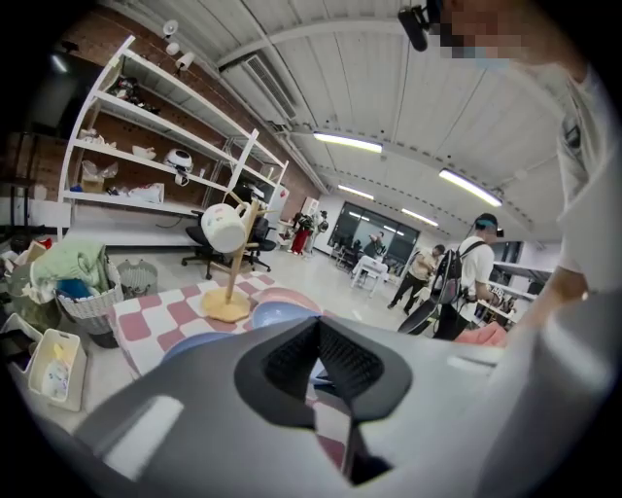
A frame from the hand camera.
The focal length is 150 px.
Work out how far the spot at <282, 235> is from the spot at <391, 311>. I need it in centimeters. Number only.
313.4
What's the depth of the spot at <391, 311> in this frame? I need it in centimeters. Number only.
266.2
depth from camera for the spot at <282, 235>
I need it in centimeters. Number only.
380.9
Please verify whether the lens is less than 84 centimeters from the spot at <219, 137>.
No.
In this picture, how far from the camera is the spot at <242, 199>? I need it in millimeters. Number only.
1781
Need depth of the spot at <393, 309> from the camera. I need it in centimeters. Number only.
277.9
